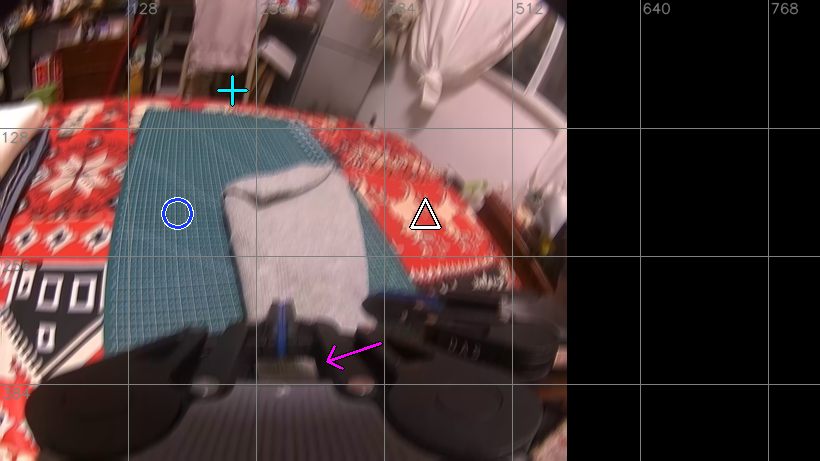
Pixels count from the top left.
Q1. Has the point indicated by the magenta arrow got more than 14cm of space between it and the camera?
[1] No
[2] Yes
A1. [1]

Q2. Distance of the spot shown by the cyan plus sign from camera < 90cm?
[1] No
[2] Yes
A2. [1]

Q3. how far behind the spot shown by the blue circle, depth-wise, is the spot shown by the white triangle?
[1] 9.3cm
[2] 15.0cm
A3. [2]

